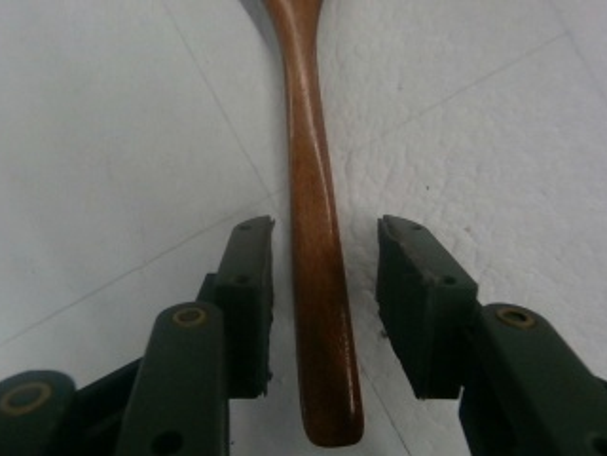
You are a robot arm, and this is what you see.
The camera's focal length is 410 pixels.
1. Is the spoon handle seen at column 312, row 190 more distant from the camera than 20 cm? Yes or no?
no
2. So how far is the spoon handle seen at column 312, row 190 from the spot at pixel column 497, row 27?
6.8 cm
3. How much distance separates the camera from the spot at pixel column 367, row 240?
11.4 cm
